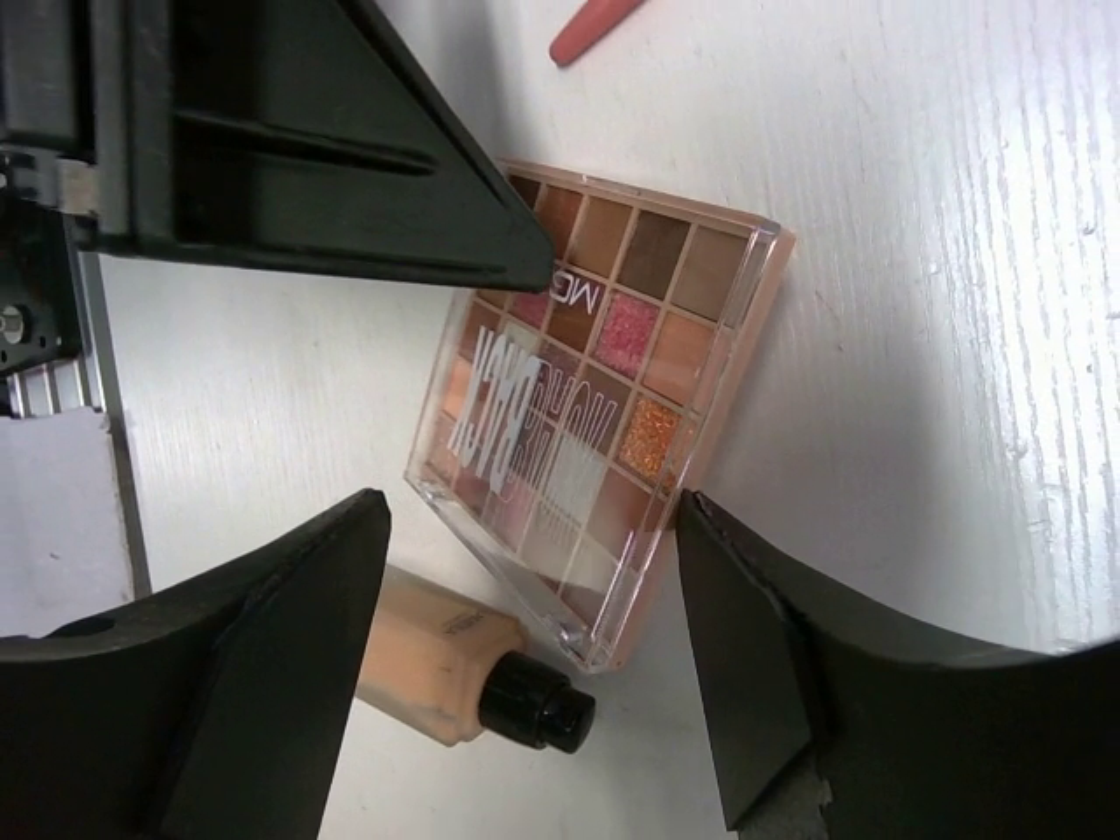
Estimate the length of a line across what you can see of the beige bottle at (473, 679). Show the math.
Real span: about 4.1 cm
Opposite edges: (446, 744), (502, 614)
Span in the image = sqrt((502 - 446)^2 + (744 - 614)^2) = 142 px
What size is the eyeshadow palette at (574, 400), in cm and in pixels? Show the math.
Real span: about 11.0 cm
Opposite edges: (505, 580), (655, 194)
Span in the image = sqrt((655 - 505)^2 + (580 - 194)^2) = 414 px
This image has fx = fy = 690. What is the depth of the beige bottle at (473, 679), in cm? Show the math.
Distance = focal length * real span / span in the image = 690 * 4.1 / 142 = 19.9 cm
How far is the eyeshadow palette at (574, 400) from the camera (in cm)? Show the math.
Distance = focal length * real span / span in the image = 690 * 11.0 / 414 = 18.3 cm
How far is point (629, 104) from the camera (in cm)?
18.9
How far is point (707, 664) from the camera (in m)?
0.120
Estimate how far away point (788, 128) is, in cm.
17.0
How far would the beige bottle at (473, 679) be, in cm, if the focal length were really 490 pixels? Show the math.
Distance = focal length * real span / span in the image = 490 * 4.1 / 142 = 14.1 cm
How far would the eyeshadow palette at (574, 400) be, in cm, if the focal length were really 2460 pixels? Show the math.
Distance = focal length * real span / span in the image = 2460 * 11.0 / 414 = 65.4 cm
